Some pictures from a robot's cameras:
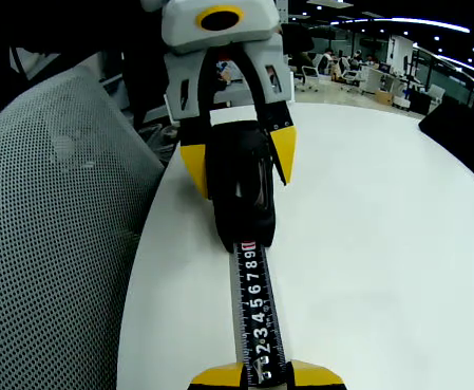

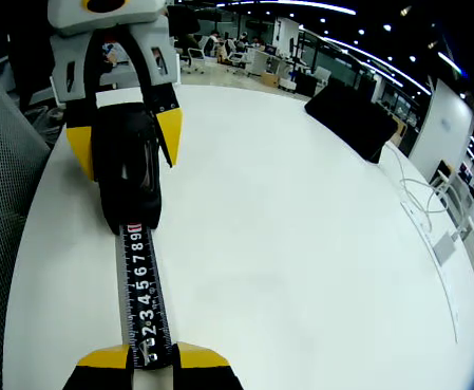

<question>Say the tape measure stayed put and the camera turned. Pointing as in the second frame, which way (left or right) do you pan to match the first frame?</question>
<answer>left</answer>
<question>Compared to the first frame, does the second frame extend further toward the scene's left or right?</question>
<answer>right</answer>
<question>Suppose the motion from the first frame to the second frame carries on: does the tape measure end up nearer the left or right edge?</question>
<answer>left</answer>
